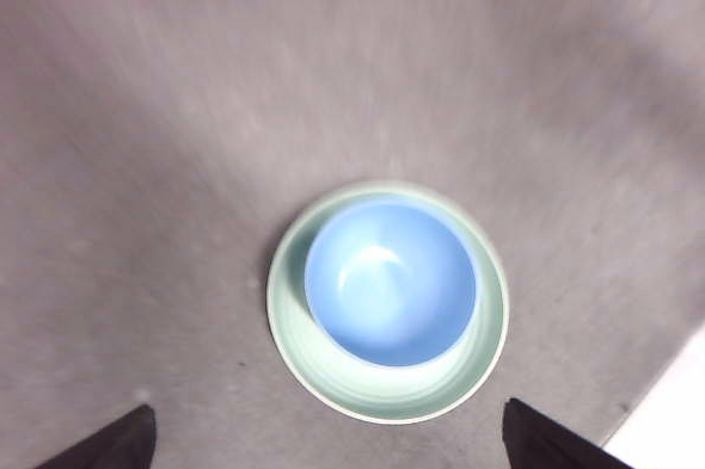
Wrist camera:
For someone standing behind the camera and looking the same way, is the plate located at x=480, y=358 to their left or right?
Right
Of two statements, 'the plate located at x=480, y=358 is left of the centre' and 'the plate located at x=480, y=358 is right of the centre', which is true, the second or the first?
The second
